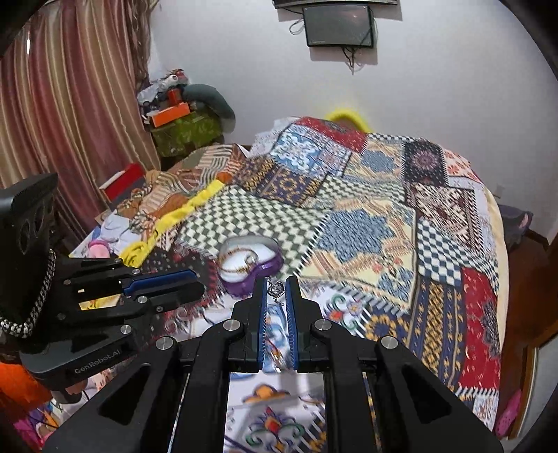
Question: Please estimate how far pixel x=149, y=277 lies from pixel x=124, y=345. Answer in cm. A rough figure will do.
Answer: Around 7 cm.

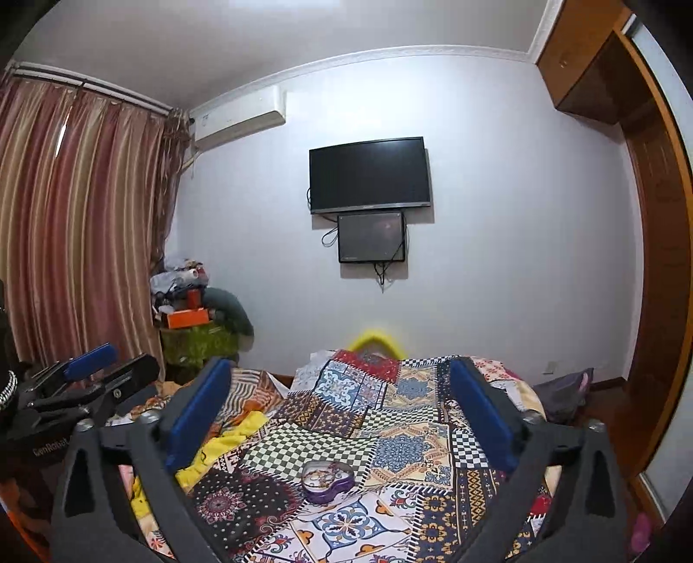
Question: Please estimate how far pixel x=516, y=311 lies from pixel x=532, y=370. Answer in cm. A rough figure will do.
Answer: Around 44 cm.

